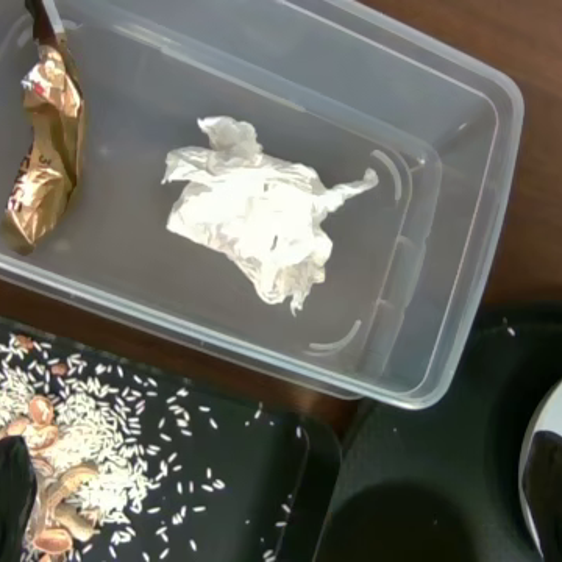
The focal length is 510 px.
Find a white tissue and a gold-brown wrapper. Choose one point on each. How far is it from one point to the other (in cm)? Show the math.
White tissue: pixel (256, 202), depth ≈ 29.8 cm
Gold-brown wrapper: pixel (44, 188), depth ≈ 29.0 cm
Difference in the image plane ≈ 12.2 cm
Depth difference = 29.8 - 29.0 = 0.8 cm
Distance = sqrt(difference in the image plane^2 + depth difference^2) = sqrt(12.2^2 + 0.8^2) = 12.2 cm
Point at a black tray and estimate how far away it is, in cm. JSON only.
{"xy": [426, 492], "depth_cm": 34.3}
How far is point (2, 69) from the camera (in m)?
0.33
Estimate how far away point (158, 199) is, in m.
0.33
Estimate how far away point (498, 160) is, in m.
0.27
